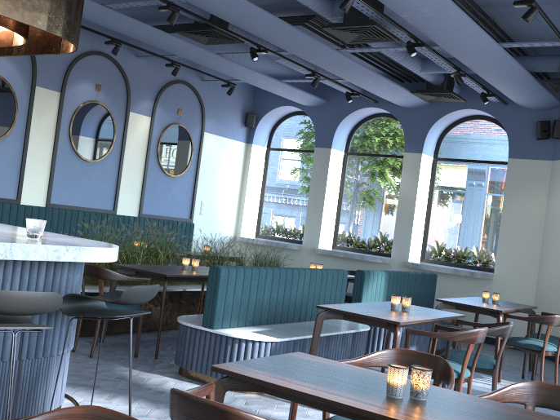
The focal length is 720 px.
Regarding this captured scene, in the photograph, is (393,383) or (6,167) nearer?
(393,383)

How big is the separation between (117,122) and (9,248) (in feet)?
23.8

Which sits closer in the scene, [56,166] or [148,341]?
[148,341]

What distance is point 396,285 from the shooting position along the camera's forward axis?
8.58m

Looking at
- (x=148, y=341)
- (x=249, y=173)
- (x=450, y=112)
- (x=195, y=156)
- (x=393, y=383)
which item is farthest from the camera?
(x=249, y=173)

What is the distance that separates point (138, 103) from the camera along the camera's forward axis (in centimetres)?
1066

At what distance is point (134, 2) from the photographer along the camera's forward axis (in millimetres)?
7641

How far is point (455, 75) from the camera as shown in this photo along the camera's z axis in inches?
349

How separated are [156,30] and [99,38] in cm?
163

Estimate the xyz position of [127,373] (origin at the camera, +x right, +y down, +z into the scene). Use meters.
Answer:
(-1.21, 1.31, 5.70)

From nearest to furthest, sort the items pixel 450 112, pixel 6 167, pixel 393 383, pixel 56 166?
1. pixel 393 383
2. pixel 6 167
3. pixel 56 166
4. pixel 450 112

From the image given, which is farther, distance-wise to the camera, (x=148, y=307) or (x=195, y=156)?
(x=195, y=156)

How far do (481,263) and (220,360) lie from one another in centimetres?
664

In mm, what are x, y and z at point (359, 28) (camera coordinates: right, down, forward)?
(804, -1841, 7417)

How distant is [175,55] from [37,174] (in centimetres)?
256

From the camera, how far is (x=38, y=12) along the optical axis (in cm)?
369

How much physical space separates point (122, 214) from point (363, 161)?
4.27 meters

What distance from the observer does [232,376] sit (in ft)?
9.27

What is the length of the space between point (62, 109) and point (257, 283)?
4.71 metres

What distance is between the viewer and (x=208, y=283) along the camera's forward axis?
18.7 ft

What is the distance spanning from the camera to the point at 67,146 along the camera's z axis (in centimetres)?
961

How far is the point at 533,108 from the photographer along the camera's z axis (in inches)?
407

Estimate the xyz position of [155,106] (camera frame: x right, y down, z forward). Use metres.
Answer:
(-1.90, -1.58, 10.94)
